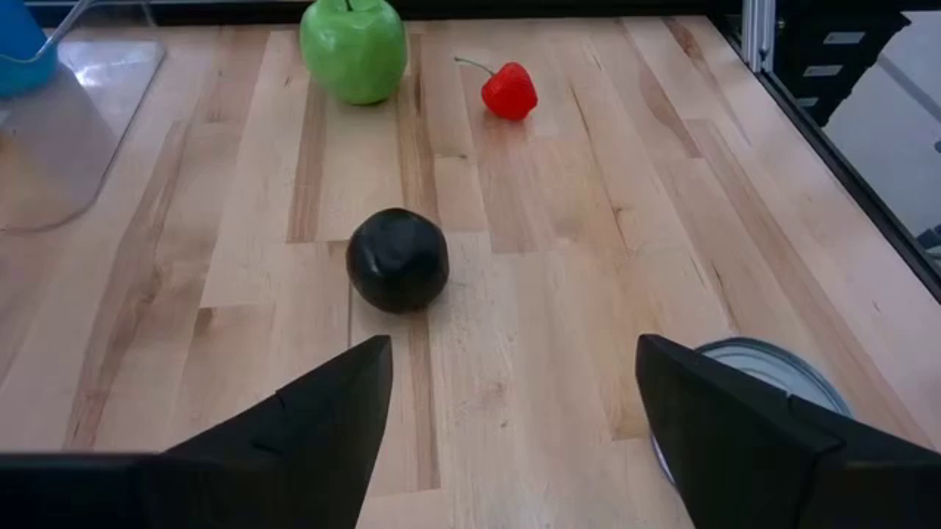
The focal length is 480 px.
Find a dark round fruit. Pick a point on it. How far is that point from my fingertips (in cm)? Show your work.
Where the fingertips would meet: pixel (518, 352), depth: about 11.0 cm
Dark round fruit: pixel (397, 257), depth: about 24.5 cm
Forward = object depth - fingertip depth = 24.5 - 11.0 = 13.5 cm
Right of the fingertips: about -4.9 cm
Down from the fingertips: about -2.5 cm
Distance = sqrt(forward^2 + right^2 + down^2) = sqrt(13.5^2 + (-4.9)^2 + (-2.5)^2) = 14.6 cm
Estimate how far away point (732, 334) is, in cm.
27.8
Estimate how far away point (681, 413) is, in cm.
8.8
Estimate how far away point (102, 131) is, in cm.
35.5
